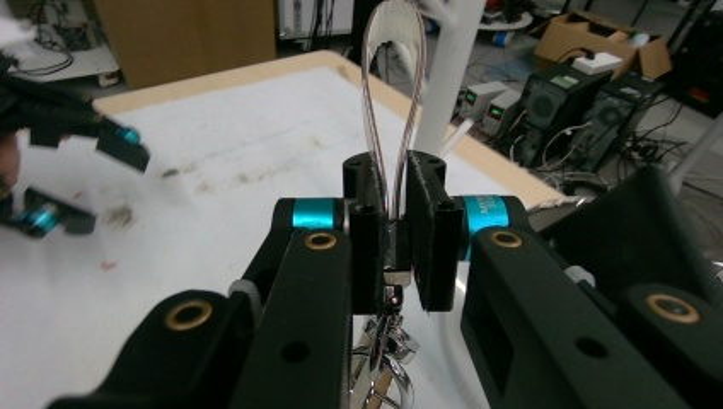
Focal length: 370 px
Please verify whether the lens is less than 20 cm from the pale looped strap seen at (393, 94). no
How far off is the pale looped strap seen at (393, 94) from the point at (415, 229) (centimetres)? 49.4 cm
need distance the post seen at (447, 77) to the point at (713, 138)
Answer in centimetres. 163.7 cm
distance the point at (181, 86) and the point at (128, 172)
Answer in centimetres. 21.4 cm
